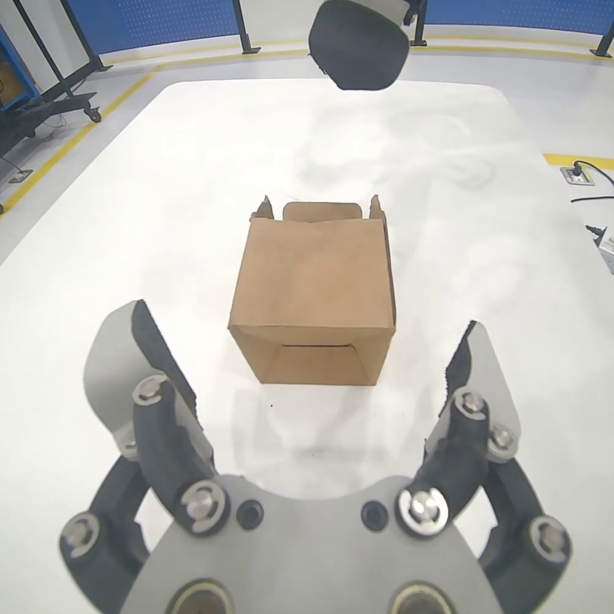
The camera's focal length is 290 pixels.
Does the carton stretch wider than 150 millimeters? no
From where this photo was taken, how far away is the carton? 142 millimeters
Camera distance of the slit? 151 millimeters
